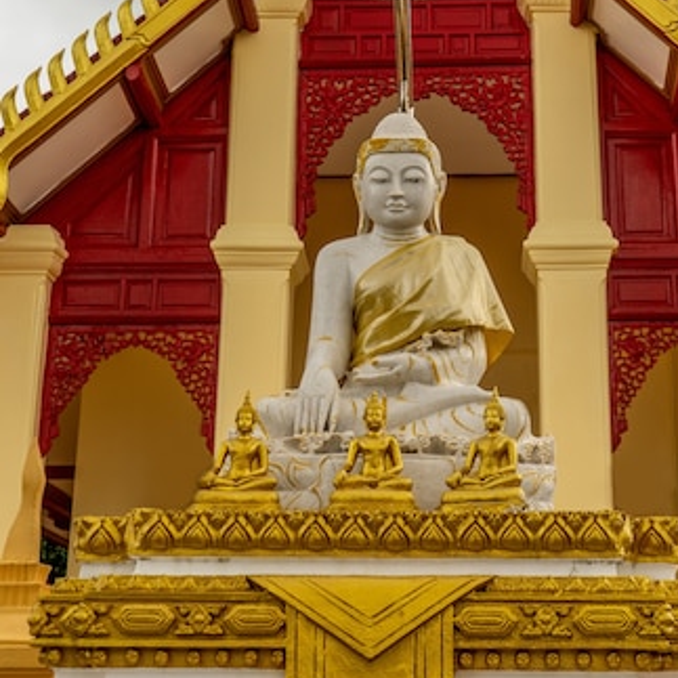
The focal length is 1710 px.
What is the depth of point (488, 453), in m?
3.289
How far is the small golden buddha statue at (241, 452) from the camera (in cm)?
332.6
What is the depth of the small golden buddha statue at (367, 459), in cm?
327.9
